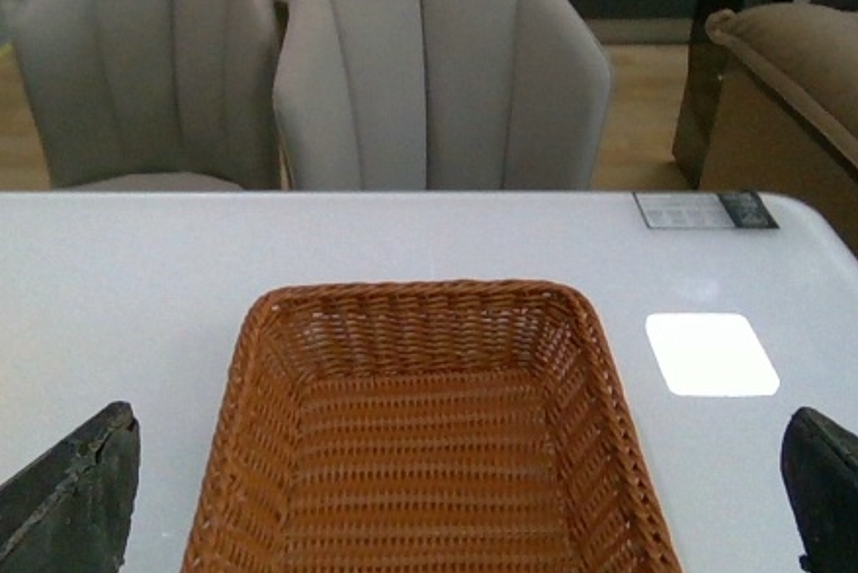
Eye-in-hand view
fingertips → the basket at x=429, y=528: 39.4 cm.
